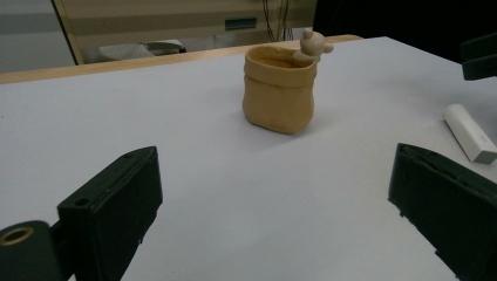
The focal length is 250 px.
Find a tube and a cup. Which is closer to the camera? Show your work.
Tube: pixel (469, 131), depth ≈ 28.8 cm
Cup: pixel (279, 89), depth ≈ 25.6 cm
Depths: 25.6 < 28.8
Closer: cup
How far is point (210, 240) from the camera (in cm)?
18.3
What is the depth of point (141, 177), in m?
0.077
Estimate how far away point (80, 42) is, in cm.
120.5
